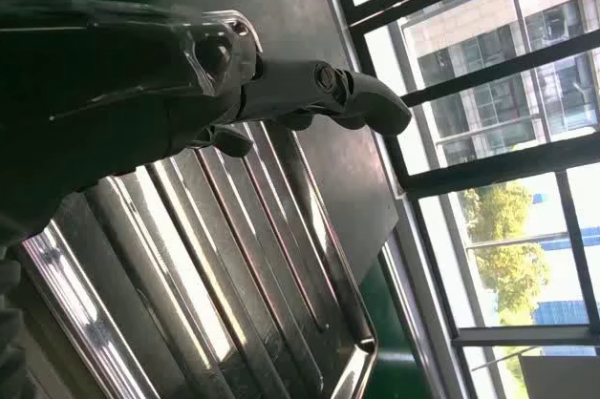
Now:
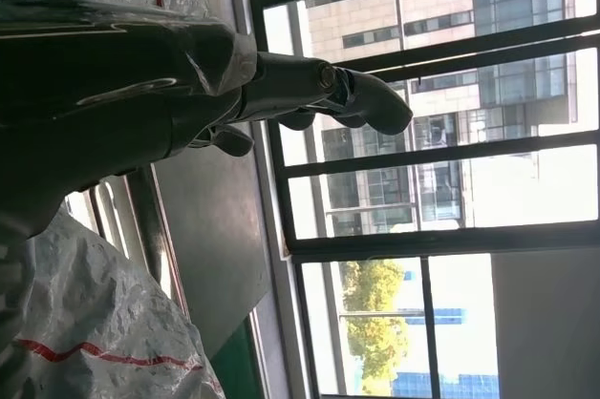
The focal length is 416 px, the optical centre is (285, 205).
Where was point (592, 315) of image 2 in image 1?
out of view
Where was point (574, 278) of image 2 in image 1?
out of view
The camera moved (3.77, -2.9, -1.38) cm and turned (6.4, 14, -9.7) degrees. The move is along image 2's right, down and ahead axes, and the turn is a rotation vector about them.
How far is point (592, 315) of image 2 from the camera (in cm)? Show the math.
In image 1: out of view, so can't triangulate
Depth by eye ≈ 236.4 cm
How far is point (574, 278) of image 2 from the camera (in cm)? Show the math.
In image 1: out of view, so can't triangulate
Depth by eye ≈ 239.1 cm
